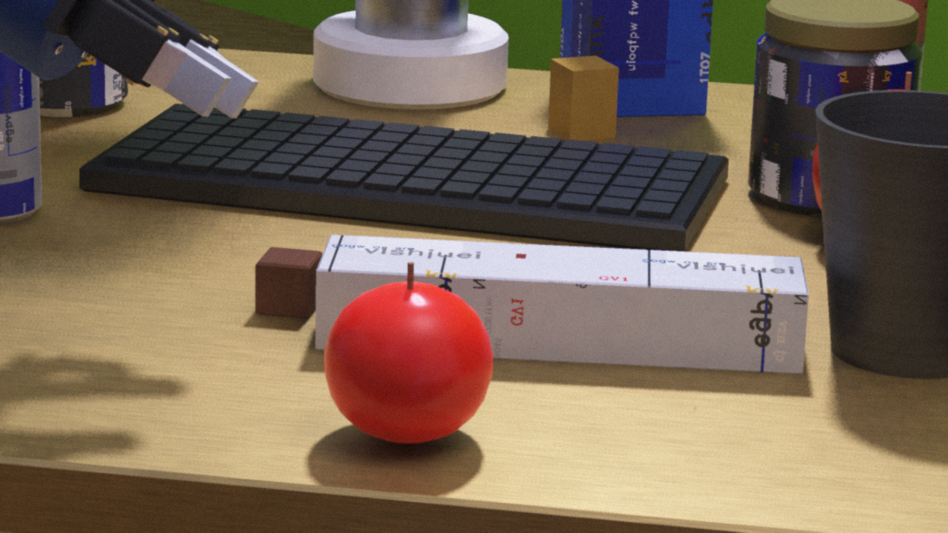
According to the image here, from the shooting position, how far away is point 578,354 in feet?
3.40

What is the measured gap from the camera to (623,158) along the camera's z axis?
4.173 ft

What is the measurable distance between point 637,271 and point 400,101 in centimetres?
39.7

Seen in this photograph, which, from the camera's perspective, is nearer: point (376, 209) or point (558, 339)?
point (558, 339)

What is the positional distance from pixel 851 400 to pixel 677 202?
22.0 centimetres

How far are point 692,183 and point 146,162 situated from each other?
0.878 ft

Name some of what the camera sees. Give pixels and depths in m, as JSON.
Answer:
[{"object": "jar", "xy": [816, 71], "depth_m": 1.218}, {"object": "keyboard", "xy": [416, 176], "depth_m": 1.231}]

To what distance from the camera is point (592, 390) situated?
3.312 ft

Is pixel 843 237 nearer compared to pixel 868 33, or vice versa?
pixel 843 237

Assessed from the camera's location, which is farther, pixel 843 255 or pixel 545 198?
pixel 545 198

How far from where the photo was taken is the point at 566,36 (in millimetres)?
1455

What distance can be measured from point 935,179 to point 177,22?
1.022 ft

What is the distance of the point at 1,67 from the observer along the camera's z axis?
3.825 feet

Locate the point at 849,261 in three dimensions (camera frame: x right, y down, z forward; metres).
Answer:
(0.152, -0.002, 1.028)

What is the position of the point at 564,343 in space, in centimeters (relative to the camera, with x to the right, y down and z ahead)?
(3.7, 3.1, 103.5)

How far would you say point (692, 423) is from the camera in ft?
3.21

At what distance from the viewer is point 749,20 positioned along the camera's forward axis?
14.043 feet

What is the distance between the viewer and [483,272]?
3.394ft
